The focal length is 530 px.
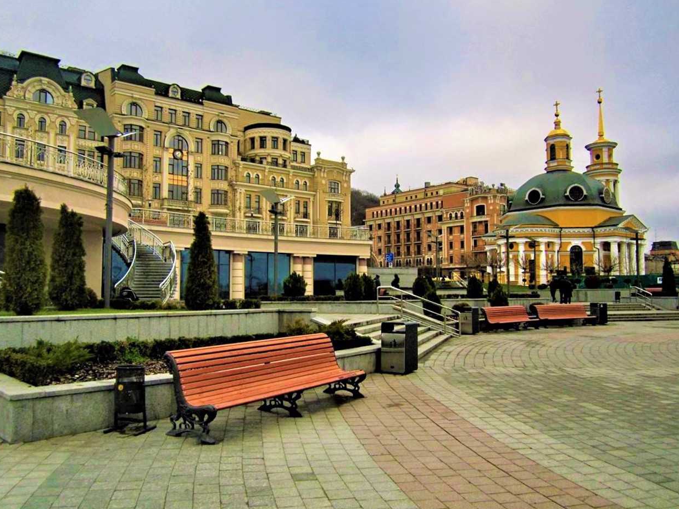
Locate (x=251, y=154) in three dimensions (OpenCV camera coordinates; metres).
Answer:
(-11.24, -12.84, 67.55)

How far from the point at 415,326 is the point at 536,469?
5.21 m

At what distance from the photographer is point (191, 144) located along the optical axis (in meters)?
59.9

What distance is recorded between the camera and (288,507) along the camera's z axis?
4.22 metres

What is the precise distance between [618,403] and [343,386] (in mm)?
4196

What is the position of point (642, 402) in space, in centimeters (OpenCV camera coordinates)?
(467, 228, 817)

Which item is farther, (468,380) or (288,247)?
(288,247)

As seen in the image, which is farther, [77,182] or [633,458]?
[77,182]

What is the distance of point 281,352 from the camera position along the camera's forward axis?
732cm

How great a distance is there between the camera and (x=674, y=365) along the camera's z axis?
38.8 feet

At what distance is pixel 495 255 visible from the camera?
76.0 metres

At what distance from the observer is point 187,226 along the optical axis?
94.8 feet

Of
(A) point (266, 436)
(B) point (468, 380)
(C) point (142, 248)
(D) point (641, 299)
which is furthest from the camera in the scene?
(D) point (641, 299)

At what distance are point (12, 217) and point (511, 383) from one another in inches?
378

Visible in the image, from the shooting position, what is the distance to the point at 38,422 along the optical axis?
228 inches

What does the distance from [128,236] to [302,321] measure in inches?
558

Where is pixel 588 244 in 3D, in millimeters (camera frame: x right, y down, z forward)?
(36586, -1412, 77841)

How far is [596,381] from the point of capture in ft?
32.3

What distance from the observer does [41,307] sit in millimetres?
10010

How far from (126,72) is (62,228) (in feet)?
175

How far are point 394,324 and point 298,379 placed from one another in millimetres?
4009

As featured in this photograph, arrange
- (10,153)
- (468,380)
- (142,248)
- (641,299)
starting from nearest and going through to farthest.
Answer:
(468,380), (10,153), (142,248), (641,299)

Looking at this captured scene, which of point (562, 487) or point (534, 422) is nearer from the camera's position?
point (562, 487)
